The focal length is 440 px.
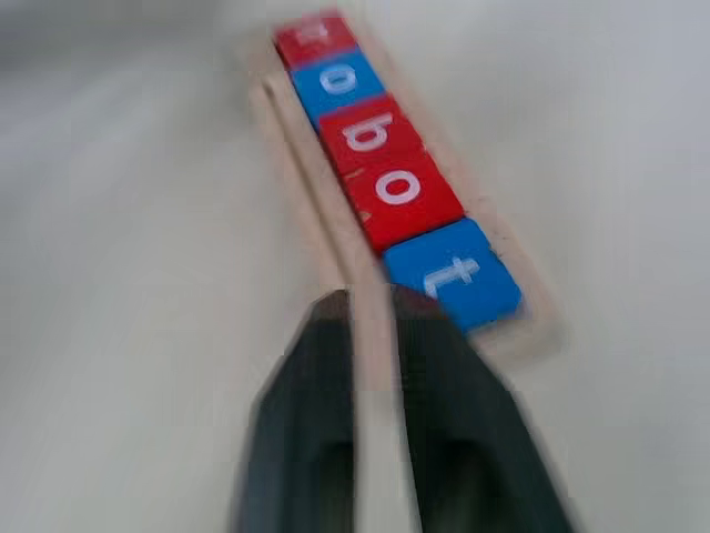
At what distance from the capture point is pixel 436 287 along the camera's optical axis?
12.1cm

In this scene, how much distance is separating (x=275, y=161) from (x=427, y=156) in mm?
61

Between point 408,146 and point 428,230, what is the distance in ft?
0.12

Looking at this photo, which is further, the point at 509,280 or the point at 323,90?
the point at 323,90

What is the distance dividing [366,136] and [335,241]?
0.04 m

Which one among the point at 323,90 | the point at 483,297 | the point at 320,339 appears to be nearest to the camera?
the point at 320,339

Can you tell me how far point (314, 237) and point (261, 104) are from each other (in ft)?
0.24

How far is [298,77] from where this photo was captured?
17.5cm

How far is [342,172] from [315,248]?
27mm

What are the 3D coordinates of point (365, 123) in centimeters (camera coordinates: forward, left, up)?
(15.8, -0.6, 5.1)

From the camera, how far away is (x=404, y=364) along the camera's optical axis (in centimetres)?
7.2

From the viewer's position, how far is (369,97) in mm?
165

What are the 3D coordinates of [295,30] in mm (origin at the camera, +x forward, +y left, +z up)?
(194, 24, 105)

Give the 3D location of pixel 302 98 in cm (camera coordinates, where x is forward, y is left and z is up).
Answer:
(16.9, 1.8, 6.5)

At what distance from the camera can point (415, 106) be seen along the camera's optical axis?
178mm

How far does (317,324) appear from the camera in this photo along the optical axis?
0.08 metres

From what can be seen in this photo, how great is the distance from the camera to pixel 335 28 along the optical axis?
0.625 ft

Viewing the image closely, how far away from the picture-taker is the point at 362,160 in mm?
149

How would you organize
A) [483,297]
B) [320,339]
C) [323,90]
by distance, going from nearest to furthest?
[320,339]
[483,297]
[323,90]

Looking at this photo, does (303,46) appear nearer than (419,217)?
No

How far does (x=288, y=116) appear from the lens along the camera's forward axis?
0.564ft

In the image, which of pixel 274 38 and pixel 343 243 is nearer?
pixel 343 243

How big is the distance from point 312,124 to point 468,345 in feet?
0.39
